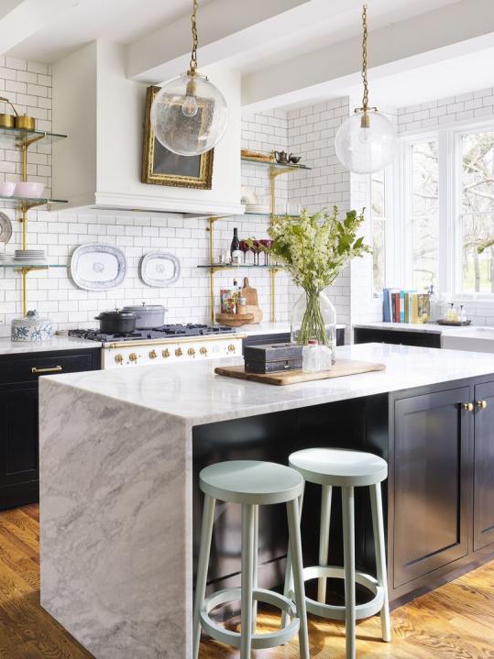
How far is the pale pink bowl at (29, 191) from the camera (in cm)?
472.3
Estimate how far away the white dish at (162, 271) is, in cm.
571.1
